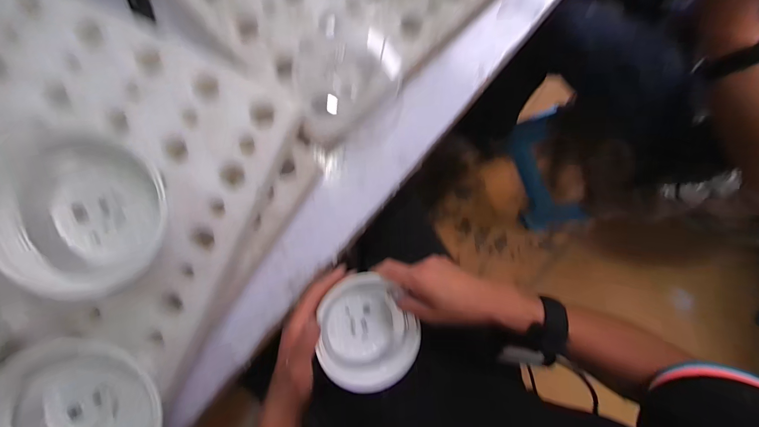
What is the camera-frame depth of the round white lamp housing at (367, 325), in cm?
37.9
